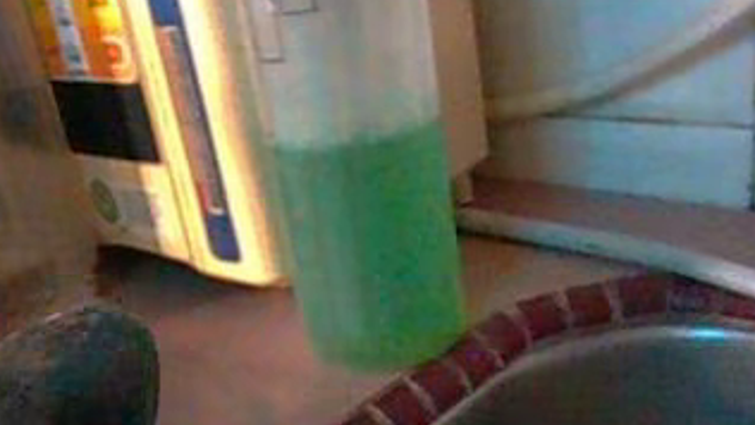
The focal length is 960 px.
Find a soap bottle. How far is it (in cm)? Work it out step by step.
Position in the image: (342, 101)
Edge pixels: (252, 101), (437, 80)
Apparent span = √((437 − 252)² + (101 − 80)²) = 186 px
Actual span ≈ 6.1 cm
Distance from the camera = focal length × actual span ÷ apparent span = 960 × 6.1 ÷ 186 = 31.5 cm
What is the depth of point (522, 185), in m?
0.486
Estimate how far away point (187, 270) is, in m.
0.439
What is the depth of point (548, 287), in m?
0.382
